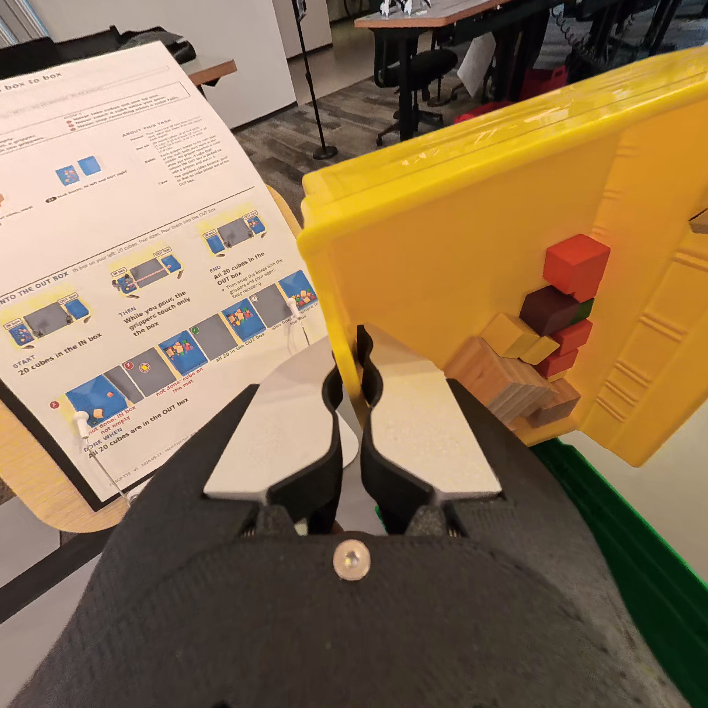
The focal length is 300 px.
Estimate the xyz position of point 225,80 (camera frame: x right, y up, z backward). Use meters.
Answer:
(-1.464, 3.125, -3.395)

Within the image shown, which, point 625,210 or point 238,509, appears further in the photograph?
point 625,210

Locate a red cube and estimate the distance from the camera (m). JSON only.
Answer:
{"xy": [577, 263], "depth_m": 0.169}

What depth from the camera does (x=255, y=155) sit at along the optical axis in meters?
3.20

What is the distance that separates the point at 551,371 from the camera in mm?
215

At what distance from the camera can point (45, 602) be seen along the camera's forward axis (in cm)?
38.7

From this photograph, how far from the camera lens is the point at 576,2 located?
2076 millimetres

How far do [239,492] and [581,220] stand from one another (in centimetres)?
22.4

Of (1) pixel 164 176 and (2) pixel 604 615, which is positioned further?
(1) pixel 164 176

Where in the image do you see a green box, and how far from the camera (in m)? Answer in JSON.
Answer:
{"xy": [621, 537], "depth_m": 0.283}

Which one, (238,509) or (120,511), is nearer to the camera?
(238,509)

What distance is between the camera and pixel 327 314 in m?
0.09

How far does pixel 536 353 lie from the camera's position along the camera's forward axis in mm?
202

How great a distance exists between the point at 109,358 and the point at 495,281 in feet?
1.07

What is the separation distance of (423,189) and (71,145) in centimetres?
39.0

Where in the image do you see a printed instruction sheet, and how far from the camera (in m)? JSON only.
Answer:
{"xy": [114, 269], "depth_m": 0.272}

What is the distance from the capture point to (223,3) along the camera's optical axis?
3.04 m

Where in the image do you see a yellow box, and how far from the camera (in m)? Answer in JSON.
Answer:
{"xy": [440, 269], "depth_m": 0.169}

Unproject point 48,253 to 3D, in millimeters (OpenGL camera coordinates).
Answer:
(-268, 88, -261)

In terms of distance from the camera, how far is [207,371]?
29.5 centimetres

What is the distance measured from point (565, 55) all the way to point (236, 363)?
5.12 m
